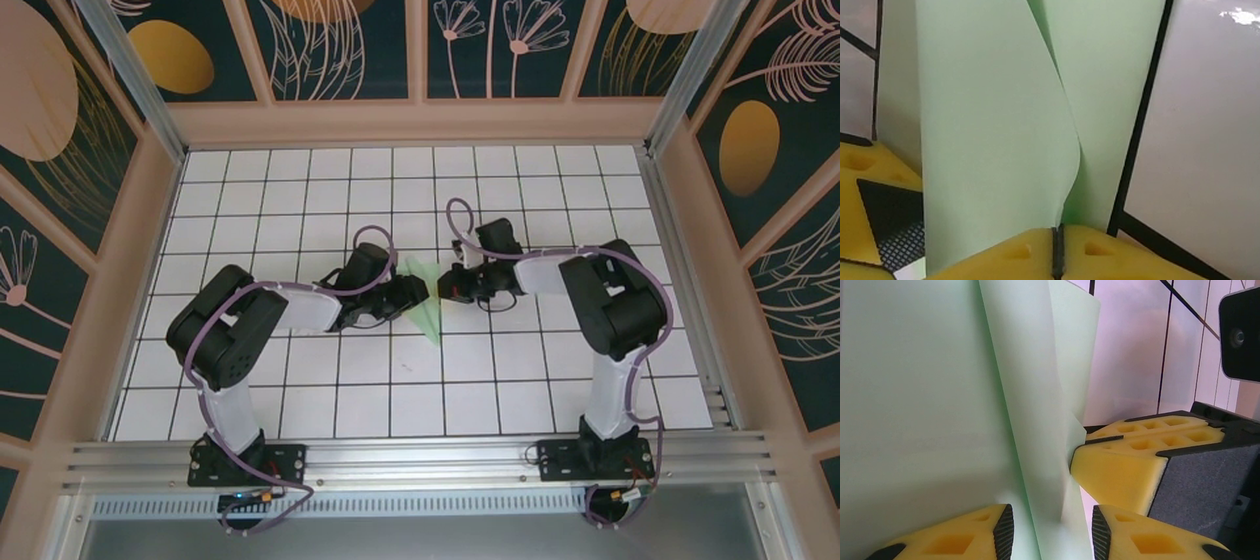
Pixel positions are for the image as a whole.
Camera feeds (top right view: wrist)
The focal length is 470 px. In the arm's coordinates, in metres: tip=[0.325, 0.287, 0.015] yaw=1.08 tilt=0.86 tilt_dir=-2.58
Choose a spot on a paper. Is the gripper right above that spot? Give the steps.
Paper: pixel (992, 66)
Going straight down, the gripper lands at: (1073, 248)
Gap right in the image: about -0.017 m
Gap up in the image: about 0.038 m
Image right, in the arm's axes = (cos(yaw), sin(yaw)) = (cos(1.08), sin(1.08)) = (0.471, 0.882)
Image up, in the arm's axes = (-sin(yaw), cos(yaw)) = (-0.882, 0.471)
Move = gap right * image right + gap up * image up = -0.017 * (0.471, 0.882) + 0.038 * (-0.882, 0.471) = (-0.042, 0.003) m
Goal = tip + move = (0.325, 0.287) + (-0.042, 0.003) = (0.283, 0.290) m
Distance to move = sqrt((-0.042)^2 + 0.003^2) = 0.042 m
Lined up (within 0.02 m)? 0.042 >= 0.02, so no
